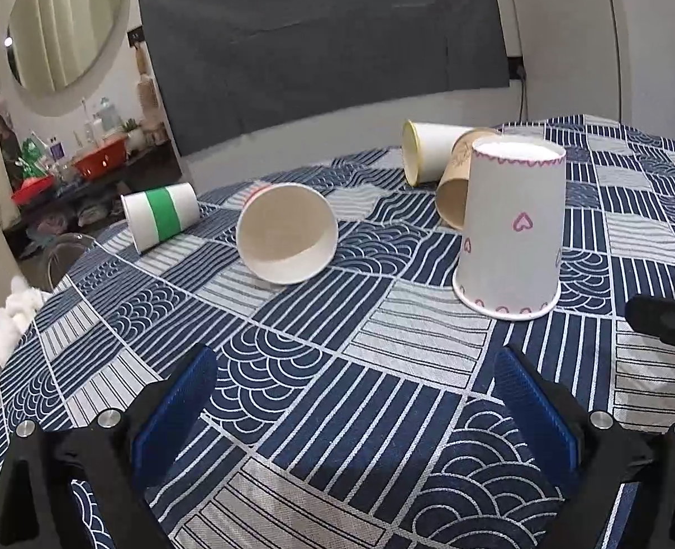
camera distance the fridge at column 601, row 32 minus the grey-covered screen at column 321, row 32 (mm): -318
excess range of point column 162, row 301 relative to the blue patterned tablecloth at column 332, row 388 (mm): 104
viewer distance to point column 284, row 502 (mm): 124
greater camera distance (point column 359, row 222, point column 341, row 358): point column 359, row 222
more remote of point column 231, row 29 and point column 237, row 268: point column 231, row 29
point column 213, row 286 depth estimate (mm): 279
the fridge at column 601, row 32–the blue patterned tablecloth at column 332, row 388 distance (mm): 1032
